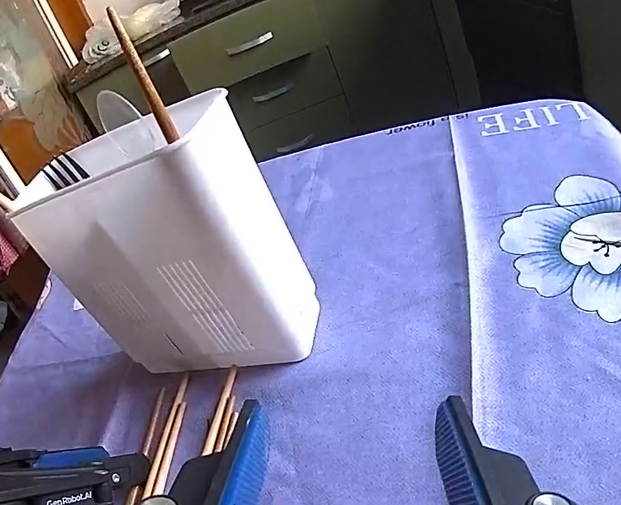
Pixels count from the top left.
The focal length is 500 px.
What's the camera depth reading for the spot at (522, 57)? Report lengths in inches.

about 41.7 in

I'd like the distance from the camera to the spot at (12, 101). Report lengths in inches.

about 48.8 in

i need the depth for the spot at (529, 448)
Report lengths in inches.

about 7.9 in

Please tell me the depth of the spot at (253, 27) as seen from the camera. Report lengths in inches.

about 56.8 in

